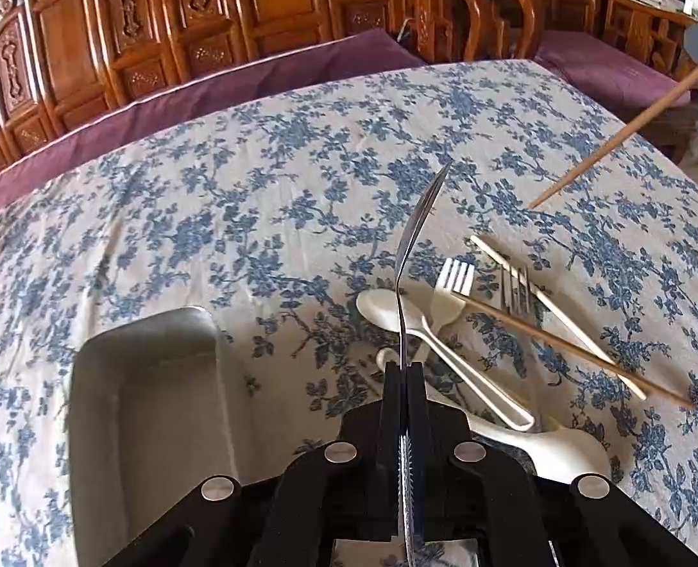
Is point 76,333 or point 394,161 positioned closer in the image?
point 76,333

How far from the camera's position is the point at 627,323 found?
0.823 feet

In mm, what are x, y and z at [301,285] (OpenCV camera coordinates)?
(-38, 2, 315)

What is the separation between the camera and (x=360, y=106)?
1.638 ft

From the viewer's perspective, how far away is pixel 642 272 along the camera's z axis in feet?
0.909

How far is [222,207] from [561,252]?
33.1 cm

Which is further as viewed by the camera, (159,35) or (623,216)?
(159,35)

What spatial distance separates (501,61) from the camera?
585mm

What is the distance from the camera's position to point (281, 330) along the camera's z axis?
0.291 meters

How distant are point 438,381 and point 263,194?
10.30 inches

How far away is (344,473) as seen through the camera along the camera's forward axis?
0.076 meters

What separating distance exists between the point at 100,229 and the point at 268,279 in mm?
260

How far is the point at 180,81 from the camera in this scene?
101.7 cm

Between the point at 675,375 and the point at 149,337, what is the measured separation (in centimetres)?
38.7

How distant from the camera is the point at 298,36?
101.4cm

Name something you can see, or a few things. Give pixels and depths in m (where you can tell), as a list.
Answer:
- slim steel spoon (415, 222)
- grey metal tray (103, 392): 0.248 m

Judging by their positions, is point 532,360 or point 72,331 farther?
point 72,331

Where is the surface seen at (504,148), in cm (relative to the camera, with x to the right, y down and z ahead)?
(17.4, -15.5, 40.6)
